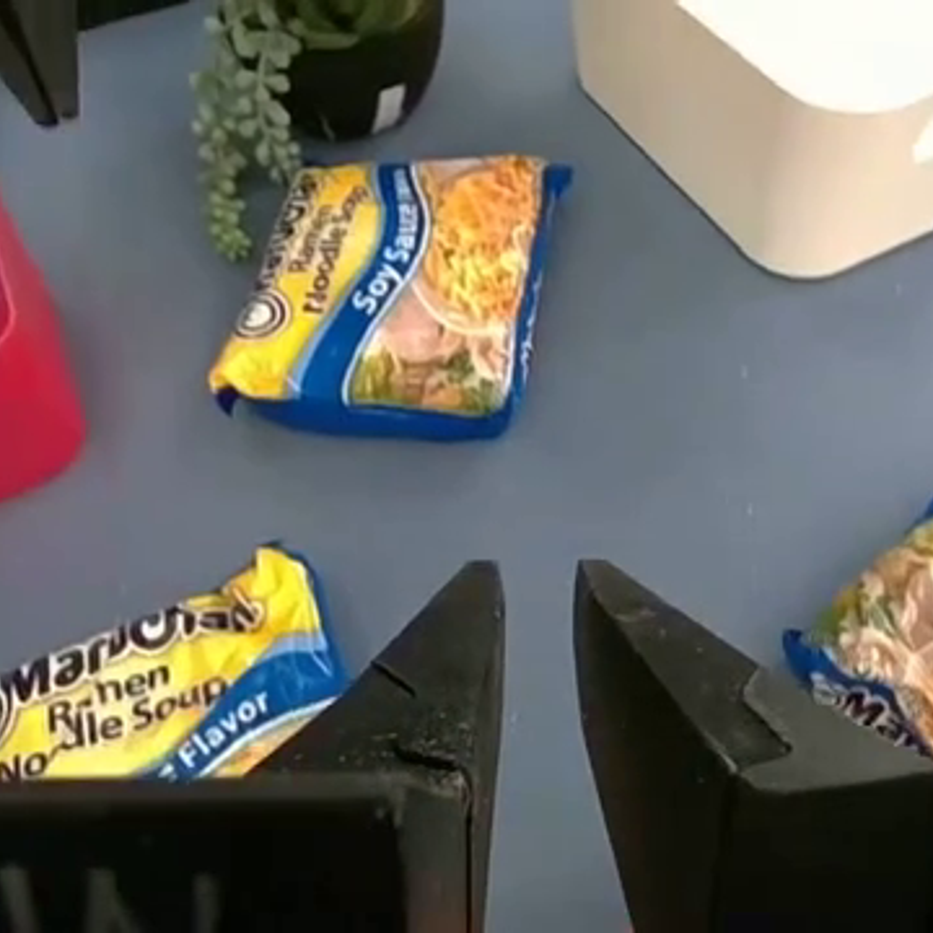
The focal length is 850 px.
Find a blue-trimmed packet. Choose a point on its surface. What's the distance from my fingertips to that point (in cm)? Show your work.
Where the fingertips would meet: pixel (555, 605), depth: about 10.9 cm
Blue-trimmed packet: pixel (379, 348), depth: about 28.8 cm
Forward = object depth - fingertip depth = 28.8 - 10.9 = 17.9 cm
Right of the fingertips: about -4.2 cm
Down from the fingertips: about -5.6 cm
Straight-line distance = sqrt(forward^2 + right^2 + down^2) = sqrt(17.9^2 + (-4.2)^2 + (-5.6)^2) = 19.2 cm
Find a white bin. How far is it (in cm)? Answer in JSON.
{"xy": [846, 117], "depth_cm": 25.5}
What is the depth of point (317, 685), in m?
0.228
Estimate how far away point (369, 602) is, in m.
0.269
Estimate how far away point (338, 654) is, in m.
0.260
